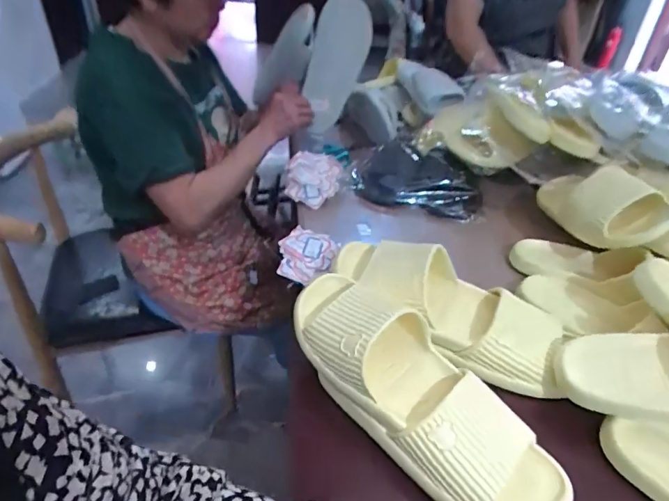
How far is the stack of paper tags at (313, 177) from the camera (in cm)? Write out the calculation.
Edge pixels: (313, 153), (313, 209)
Real span ≈ 10.5 cm
Apparent span = 209 - 153 = 56 px
Focal length ≈ 450 px
Depth = focal length × real span / apparent span = 450 × 10.5 / 56 = 84.4 cm
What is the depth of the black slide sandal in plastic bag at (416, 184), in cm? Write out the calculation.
Edge pixels: (351, 173), (482, 198)
Real span ≈ 25.5 cm
Apparent span = √((482 - 351)² + (198 - 173)²) = 133 px
Depth = focal length × real span / apparent span = 450 × 25.5 / 133 = 86.3 cm
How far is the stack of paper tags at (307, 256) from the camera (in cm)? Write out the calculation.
Edge pixels: (278, 244), (331, 266)
Real span ≈ 8.4 cm
Apparent span = √((331 - 278)² + (266 - 244)²) = 57 px
Depth = focal length × real span / apparent span = 450 × 8.4 / 57 = 66.3 cm
